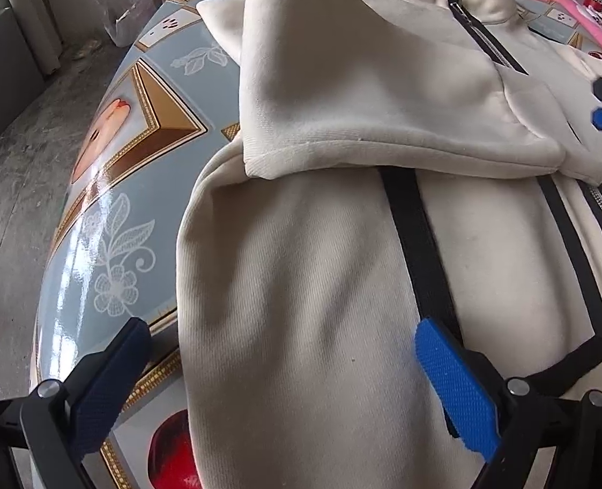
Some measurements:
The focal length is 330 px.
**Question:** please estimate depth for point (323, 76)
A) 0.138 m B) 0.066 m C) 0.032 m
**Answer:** A) 0.138 m

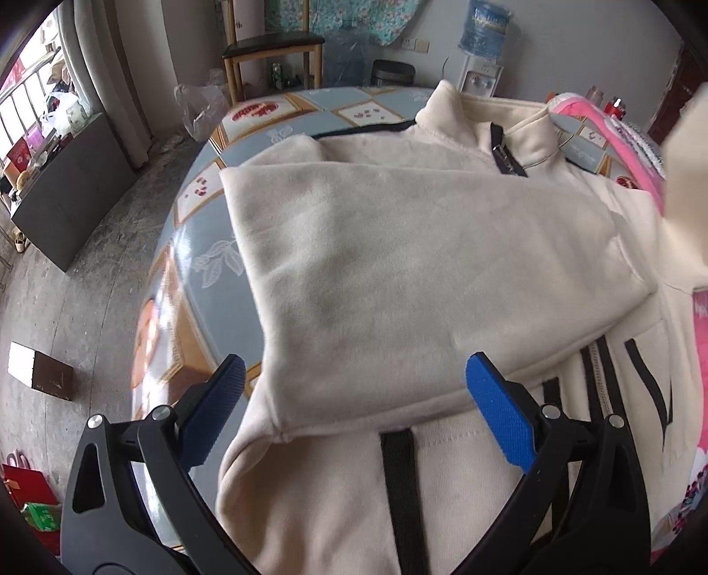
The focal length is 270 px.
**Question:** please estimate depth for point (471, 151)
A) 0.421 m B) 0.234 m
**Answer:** B) 0.234 m

